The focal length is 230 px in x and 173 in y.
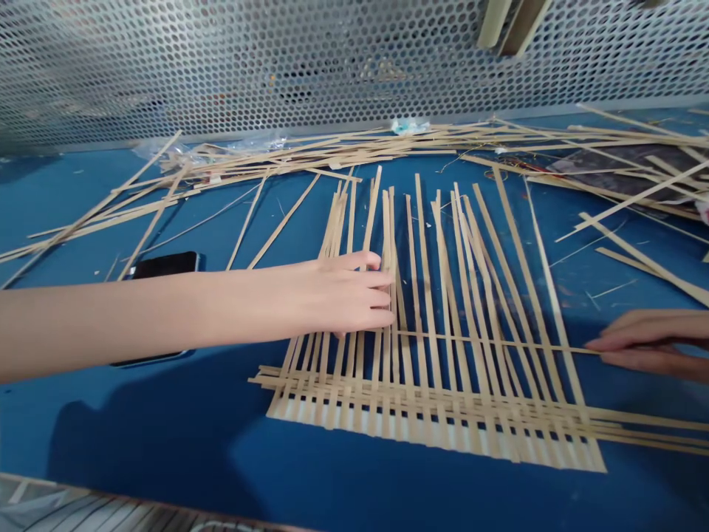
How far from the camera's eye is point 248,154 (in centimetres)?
37.2

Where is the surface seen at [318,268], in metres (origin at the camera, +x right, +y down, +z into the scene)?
(-0.025, 0.002, 0.156)

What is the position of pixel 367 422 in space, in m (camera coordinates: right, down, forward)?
(0.009, 0.147, 0.166)

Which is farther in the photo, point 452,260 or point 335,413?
point 452,260

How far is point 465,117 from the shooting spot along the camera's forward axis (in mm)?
392

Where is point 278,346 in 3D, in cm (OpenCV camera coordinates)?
(-6.8, 9.5, 20.4)

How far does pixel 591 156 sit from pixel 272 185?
16.12 inches

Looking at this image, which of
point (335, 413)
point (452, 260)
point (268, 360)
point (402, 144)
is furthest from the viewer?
point (402, 144)

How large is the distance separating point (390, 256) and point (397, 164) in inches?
8.34

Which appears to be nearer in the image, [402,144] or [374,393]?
[374,393]

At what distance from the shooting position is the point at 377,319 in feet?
0.546

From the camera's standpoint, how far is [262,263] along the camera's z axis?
254 millimetres

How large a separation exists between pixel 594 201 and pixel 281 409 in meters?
0.416

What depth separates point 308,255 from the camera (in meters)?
0.262

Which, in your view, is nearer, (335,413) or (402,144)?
(335,413)

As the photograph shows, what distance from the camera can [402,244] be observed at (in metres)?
0.258

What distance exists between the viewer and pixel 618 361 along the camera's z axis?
169mm

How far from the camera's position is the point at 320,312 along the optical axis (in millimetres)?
135

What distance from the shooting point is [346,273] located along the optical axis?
160 mm

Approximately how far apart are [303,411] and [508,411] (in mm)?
142

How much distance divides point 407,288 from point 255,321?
0.147 metres

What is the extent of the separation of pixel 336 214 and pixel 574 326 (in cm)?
25.7

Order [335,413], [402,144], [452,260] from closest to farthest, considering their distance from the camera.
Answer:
[335,413] → [452,260] → [402,144]
